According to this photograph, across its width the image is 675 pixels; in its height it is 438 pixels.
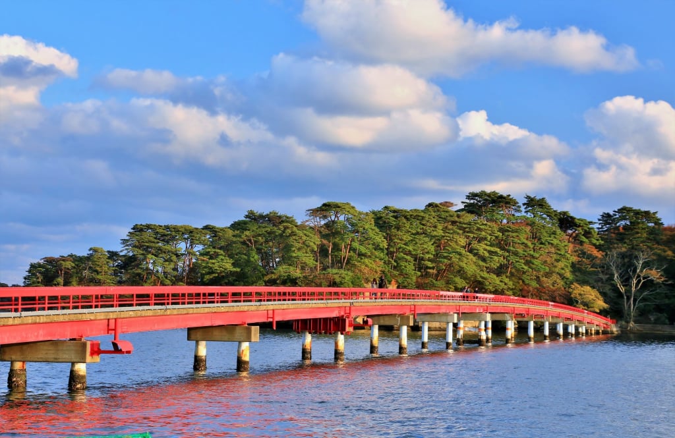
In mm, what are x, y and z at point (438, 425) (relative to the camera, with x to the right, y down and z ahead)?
(4027, 8265, 30406)

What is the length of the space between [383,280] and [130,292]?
118ft

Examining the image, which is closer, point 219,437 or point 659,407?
point 219,437

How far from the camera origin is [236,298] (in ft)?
147

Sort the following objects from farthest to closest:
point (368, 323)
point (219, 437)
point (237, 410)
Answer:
point (368, 323), point (237, 410), point (219, 437)

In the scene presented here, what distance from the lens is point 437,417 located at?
32000 mm

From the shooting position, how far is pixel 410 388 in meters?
40.2

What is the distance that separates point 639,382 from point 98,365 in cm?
3337

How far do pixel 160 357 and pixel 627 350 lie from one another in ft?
143

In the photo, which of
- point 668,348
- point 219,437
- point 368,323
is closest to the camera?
point 219,437

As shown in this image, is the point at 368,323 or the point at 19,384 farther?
the point at 368,323

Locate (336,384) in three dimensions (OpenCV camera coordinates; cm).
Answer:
(-5, 880, 4022)

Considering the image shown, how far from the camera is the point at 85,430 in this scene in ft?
85.0

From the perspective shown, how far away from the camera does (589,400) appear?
127 ft

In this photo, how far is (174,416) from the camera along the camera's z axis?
29.5 metres

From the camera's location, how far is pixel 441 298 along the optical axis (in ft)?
232

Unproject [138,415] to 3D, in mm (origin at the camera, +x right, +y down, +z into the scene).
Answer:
(-7664, 7575, 29172)

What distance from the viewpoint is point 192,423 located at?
93.2 ft

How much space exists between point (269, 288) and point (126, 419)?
18.5 meters

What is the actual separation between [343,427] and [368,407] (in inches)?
197

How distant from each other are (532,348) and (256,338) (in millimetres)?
38439

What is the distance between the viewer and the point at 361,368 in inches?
1919

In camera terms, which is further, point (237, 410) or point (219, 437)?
point (237, 410)
